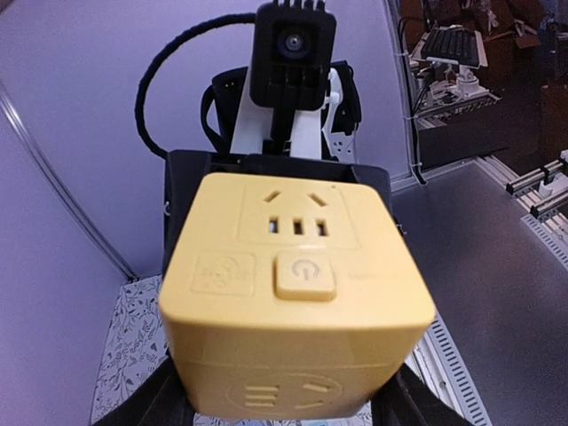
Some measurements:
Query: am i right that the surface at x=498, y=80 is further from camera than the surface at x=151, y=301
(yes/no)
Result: Yes.
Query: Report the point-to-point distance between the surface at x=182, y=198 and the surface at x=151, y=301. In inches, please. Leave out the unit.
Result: 33.6
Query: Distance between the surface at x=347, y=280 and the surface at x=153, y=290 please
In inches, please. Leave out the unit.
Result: 36.7
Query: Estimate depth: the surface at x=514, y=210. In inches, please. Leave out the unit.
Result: 25.1
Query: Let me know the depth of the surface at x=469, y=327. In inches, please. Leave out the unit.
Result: 19.0
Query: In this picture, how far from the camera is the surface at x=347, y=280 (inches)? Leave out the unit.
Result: 2.6
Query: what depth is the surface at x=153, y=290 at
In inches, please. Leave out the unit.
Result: 34.0
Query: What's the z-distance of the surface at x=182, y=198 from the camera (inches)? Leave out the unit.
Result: 4.2
